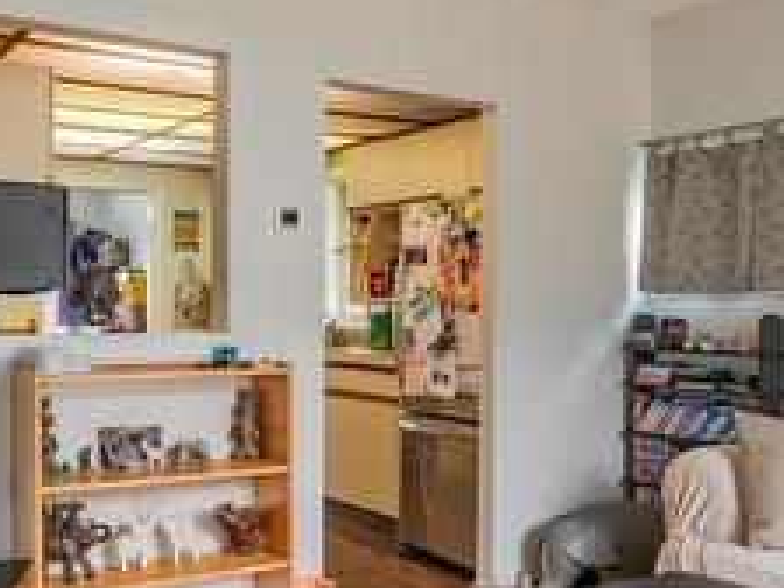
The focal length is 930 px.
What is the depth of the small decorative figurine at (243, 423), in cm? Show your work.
Edge pixels: (244, 387), (246, 459)
Physical span ~ 24.6 cm
Apparent span = sqrt((246 - 244)**2 + (459 - 387)**2) = 72 px
Depth = focal length * physical span / apparent span = 930 * 24.6 / 72 = 317.8 cm
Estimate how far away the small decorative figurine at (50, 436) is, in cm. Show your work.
Edge pixels: (48, 394), (53, 477)
Physical span ~ 25.4 cm
Apparent span = sqrt((53 - 48)**2 + (477 - 394)**2) = 83 px
Depth = focal length * physical span / apparent span = 930 * 25.4 / 83 = 284.6 cm
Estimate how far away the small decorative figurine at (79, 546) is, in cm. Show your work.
Edge pixels: (74, 498), (74, 583)
Physical span ~ 25.7 cm
Apparent span = 583 - 498 = 85 px
Depth = focal length * physical span / apparent span = 930 * 25.7 / 85 = 281.2 cm
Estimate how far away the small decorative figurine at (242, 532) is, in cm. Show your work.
Edge pixels: (239, 504), (239, 556)
Physical span ~ 17.5 cm
Apparent span = 556 - 504 = 52 px
Depth = focal length * physical span / apparent span = 930 * 17.5 / 52 = 313.0 cm
